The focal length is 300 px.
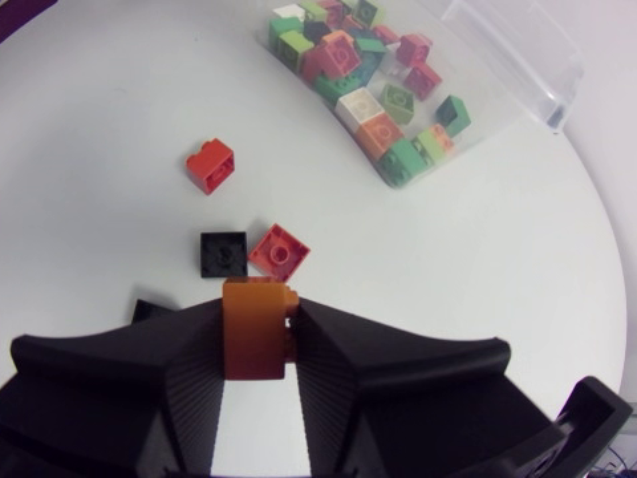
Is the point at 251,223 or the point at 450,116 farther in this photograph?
the point at 251,223

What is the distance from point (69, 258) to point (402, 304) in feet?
0.916

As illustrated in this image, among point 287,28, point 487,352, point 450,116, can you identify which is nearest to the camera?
point 487,352

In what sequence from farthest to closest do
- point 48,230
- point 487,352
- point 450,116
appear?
point 48,230, point 450,116, point 487,352

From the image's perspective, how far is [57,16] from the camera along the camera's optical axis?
23.0 cm

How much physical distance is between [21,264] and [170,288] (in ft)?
0.499

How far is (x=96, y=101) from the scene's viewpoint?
219mm

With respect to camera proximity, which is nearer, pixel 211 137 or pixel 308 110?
pixel 211 137

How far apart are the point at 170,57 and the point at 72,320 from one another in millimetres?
276

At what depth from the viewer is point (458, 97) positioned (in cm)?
14.3

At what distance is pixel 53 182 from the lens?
19.2 cm

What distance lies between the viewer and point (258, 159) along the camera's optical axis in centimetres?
24.2

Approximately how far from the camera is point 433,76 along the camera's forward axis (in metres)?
0.147

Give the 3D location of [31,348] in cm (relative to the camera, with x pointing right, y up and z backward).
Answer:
(-4.8, -2.1, -3.2)

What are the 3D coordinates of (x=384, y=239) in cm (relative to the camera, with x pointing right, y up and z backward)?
(5.6, -0.1, -25.1)

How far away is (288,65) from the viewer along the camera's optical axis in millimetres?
268

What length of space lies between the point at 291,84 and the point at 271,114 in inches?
1.79

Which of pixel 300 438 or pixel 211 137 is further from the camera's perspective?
pixel 211 137

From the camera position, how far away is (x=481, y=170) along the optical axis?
30.2 cm

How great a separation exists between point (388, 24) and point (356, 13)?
0.027m

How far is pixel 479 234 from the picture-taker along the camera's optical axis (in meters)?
0.279

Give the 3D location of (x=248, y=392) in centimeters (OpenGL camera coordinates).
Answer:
(-4.7, -11.4, -19.8)

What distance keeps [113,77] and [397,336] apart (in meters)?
0.341
